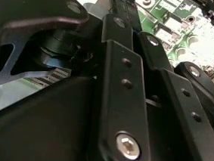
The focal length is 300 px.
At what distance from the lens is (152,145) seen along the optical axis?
86mm

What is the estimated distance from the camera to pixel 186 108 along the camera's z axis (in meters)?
0.096

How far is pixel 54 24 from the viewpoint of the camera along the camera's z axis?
10.6 cm

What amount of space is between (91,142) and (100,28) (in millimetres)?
63

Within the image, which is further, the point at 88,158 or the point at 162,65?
the point at 162,65

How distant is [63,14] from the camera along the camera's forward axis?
109mm

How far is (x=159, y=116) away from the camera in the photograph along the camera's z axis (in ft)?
0.325

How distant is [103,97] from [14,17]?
0.128 feet

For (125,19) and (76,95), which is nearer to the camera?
(76,95)

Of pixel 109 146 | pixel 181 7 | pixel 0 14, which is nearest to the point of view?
pixel 109 146

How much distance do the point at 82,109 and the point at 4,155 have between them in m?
0.027

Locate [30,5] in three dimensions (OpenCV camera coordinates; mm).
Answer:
(-27, -26, 102)

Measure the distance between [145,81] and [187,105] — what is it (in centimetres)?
2.2

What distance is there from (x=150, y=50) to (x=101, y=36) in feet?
0.077

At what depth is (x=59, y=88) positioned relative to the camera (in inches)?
3.37

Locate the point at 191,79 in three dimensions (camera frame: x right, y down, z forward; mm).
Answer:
(35, 0, 126)

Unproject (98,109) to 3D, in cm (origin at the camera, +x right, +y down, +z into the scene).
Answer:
(-0.2, 0.7, 7.9)

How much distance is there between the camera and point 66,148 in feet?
0.231

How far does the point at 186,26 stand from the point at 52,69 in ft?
0.400

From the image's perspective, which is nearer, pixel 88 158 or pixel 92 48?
pixel 88 158

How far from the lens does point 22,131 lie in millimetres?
67

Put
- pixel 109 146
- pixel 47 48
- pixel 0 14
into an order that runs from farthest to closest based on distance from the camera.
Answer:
pixel 47 48, pixel 0 14, pixel 109 146

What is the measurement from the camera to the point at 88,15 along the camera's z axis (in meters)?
0.120
